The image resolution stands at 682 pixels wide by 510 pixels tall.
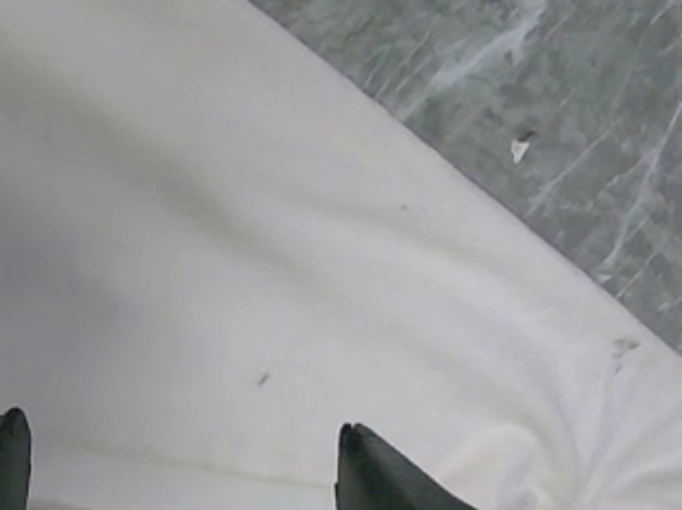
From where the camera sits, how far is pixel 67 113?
207mm

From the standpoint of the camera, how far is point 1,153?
199mm

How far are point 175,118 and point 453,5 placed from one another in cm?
10.2

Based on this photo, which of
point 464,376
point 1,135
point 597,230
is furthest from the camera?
point 597,230

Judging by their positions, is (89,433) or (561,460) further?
(561,460)

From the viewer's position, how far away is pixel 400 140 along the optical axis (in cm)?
28.4

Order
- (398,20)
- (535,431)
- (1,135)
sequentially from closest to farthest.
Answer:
(1,135) < (398,20) < (535,431)

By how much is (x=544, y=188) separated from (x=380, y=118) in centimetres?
9.5

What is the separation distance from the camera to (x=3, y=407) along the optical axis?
21.9cm

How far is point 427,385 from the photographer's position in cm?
33.5

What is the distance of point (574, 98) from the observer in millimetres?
337

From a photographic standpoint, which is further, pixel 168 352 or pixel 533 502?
pixel 533 502

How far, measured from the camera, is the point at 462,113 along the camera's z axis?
0.983ft

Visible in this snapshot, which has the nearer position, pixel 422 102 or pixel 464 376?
pixel 422 102

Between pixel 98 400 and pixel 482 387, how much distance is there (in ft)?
0.57

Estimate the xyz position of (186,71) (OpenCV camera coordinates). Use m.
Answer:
(-0.040, -0.047, 0.225)

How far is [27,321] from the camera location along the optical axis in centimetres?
21.6

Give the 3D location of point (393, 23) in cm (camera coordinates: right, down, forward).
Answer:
(1.5, -6.8, 26.8)

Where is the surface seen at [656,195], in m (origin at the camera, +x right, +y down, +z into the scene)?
(0.134, -0.025, 0.398)

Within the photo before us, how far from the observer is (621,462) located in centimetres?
46.9

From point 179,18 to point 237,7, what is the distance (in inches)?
0.68

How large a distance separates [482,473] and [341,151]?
0.18 meters

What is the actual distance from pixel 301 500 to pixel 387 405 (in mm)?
48
